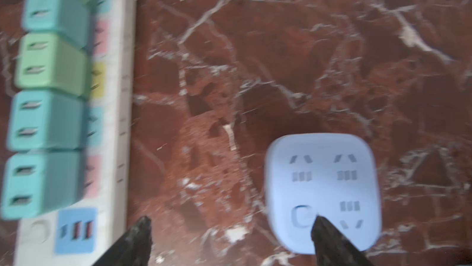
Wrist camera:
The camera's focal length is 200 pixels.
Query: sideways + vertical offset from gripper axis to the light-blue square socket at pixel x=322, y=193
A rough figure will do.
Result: 9 cm right, 6 cm down.
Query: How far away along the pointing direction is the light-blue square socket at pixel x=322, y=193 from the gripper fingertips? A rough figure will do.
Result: 7 cm.
